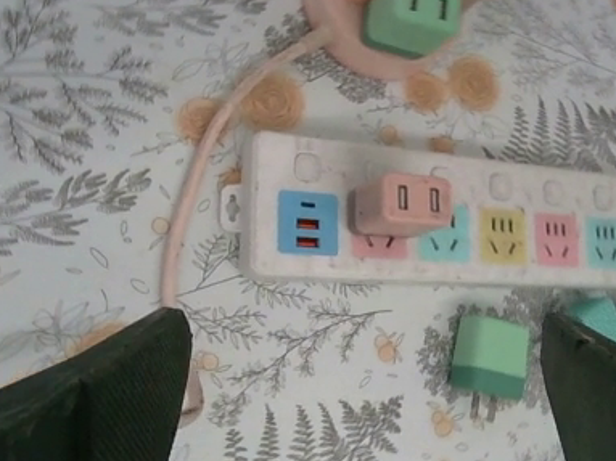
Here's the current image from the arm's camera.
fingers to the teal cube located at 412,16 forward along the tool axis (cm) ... 22.4
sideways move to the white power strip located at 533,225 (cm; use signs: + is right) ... 10.8
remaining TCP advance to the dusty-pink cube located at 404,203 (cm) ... 13.6
